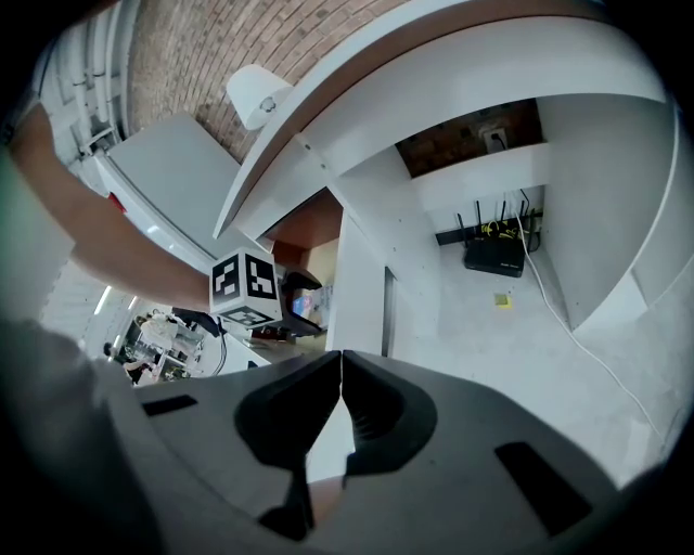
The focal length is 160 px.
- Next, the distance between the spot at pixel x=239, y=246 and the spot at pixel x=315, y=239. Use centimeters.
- About 51.4 centimeters.
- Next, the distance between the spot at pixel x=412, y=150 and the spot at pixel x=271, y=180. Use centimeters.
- About 59.8 centimeters.
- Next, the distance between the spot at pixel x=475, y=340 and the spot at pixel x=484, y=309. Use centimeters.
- About 12.5 centimeters.
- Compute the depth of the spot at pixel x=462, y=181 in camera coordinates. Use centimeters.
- Close to 46.5 centimeters.
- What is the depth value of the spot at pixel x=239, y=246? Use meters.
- Maybe 0.705 meters.
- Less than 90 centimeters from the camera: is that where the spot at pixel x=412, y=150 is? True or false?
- True.
